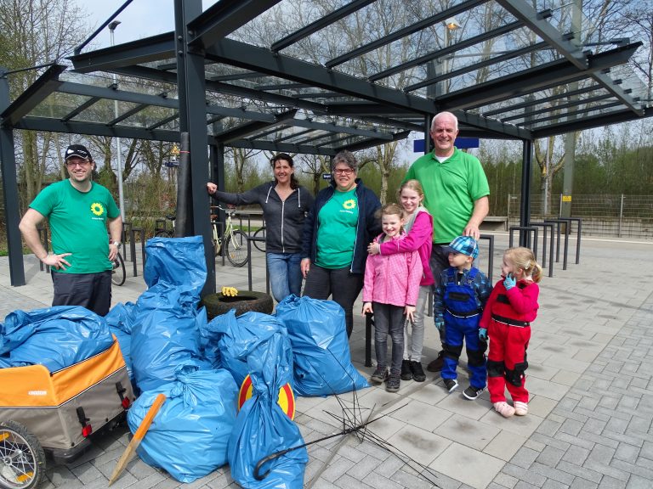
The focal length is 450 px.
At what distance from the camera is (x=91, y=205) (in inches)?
130

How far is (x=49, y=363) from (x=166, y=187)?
45.0 ft

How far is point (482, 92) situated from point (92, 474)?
5541 mm

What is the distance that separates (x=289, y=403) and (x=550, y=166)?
20.1 meters

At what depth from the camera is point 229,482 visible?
7.17ft

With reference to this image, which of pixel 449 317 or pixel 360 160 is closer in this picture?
pixel 449 317

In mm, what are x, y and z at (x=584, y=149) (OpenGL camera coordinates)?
(10958, 4026, -18969)

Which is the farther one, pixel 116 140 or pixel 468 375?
pixel 116 140

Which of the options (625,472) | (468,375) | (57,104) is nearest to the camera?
(625,472)

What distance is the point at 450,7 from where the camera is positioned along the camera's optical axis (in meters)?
3.91

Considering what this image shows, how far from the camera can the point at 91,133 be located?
7.75 meters

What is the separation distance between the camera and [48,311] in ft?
8.13

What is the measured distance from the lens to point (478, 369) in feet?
10.1

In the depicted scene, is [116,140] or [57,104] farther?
[116,140]

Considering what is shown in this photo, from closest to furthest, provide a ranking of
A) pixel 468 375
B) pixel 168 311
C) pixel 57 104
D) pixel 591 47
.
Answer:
pixel 168 311 → pixel 468 375 → pixel 591 47 → pixel 57 104

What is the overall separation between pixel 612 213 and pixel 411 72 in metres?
15.2

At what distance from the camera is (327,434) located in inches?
103

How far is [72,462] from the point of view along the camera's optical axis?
2.26 metres

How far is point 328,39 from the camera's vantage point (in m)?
4.32

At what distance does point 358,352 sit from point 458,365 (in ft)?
2.92

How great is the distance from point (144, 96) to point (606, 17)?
679 cm

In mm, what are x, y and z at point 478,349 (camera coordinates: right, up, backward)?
(1029, -712, -3027)

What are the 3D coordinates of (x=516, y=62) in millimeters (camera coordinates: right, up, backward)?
(2145, 2059, -5043)
